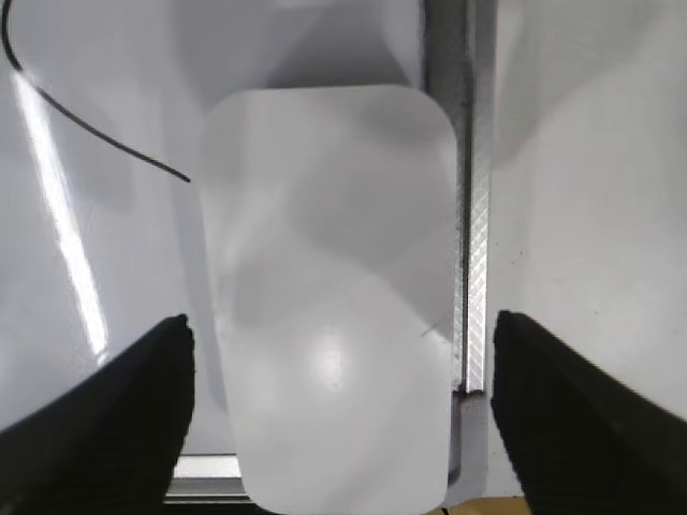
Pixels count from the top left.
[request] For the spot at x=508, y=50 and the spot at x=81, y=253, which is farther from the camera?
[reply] I think the spot at x=81, y=253.
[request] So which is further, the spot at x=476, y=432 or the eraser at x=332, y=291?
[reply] The spot at x=476, y=432, by depth.
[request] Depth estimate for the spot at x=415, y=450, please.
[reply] About 15.6 cm from the camera.
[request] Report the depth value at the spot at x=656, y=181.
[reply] Maybe 15.7 cm.
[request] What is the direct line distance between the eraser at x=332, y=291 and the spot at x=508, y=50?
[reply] roughly 8.1 cm
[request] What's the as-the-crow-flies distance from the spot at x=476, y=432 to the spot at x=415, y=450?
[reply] About 3.7 cm apart.
